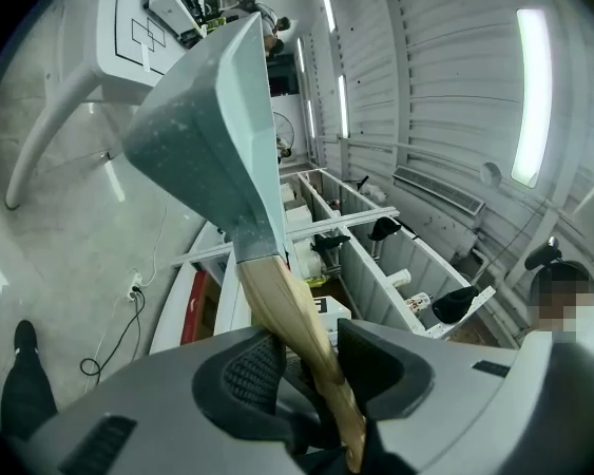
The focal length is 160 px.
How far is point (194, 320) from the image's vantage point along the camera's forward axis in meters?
0.926

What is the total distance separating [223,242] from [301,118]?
5.273m

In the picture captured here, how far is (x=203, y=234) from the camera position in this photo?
4.948 feet

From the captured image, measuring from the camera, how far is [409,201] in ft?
5.704

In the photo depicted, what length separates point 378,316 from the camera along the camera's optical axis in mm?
876

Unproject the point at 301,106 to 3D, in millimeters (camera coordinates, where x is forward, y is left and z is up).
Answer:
(4500, -67, 4396)

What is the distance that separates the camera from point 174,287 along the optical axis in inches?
38.98

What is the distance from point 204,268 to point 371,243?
5.636 feet

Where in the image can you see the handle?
[288,309]

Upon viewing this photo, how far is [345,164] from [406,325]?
4.076 m

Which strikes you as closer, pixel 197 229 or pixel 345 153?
pixel 197 229

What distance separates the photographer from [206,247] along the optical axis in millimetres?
1439

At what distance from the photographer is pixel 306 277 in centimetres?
102.6

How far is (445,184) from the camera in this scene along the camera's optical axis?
1247mm

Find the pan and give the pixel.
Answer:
(210, 109)

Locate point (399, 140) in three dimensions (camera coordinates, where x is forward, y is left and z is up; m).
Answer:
(1.760, -1.380, 1.354)

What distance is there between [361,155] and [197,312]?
3837 millimetres

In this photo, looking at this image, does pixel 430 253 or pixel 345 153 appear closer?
pixel 430 253

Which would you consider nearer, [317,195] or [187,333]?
[187,333]
